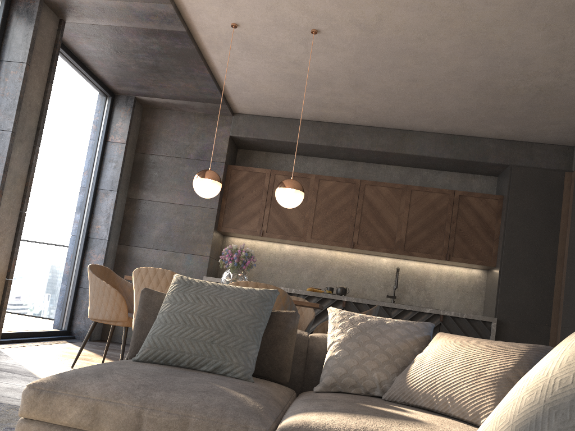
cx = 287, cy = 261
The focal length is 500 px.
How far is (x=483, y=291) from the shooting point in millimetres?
6131

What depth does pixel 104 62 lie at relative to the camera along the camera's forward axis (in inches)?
208

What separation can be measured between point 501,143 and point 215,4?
3.66 meters

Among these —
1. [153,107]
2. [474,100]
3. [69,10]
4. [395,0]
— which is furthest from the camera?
[153,107]

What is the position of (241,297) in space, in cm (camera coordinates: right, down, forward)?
(-21, 17, 224)

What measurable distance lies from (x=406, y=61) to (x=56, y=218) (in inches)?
153

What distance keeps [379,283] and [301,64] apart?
9.32 ft

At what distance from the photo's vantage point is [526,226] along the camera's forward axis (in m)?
5.68

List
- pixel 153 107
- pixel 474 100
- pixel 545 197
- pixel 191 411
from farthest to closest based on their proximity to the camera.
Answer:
1. pixel 153 107
2. pixel 545 197
3. pixel 474 100
4. pixel 191 411

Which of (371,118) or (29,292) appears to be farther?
(371,118)

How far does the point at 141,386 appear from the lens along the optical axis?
5.45ft

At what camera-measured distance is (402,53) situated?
4.34m

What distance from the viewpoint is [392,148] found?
598cm

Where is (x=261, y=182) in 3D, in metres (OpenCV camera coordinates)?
(-0.32, -1.00, 6.26)

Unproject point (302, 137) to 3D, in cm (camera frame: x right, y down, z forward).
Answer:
(19, -152, 612)

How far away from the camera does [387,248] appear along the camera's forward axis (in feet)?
19.6

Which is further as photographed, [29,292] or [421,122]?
[421,122]

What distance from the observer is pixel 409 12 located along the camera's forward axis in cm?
376

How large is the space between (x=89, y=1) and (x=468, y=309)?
5179mm

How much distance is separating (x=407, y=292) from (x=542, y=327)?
60.9 inches

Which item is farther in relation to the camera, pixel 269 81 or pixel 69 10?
pixel 269 81

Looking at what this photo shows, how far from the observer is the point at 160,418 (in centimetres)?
155

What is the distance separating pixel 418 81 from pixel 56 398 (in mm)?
4349
